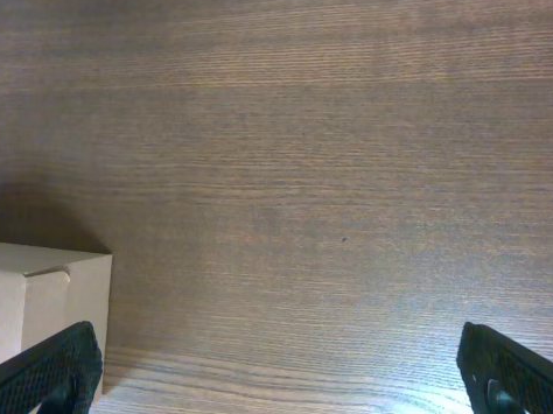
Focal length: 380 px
required lateral move for the box at pixel (1, 293):
left
end effector approach offset of the box at pixel (1, 293) (inches):
4.9
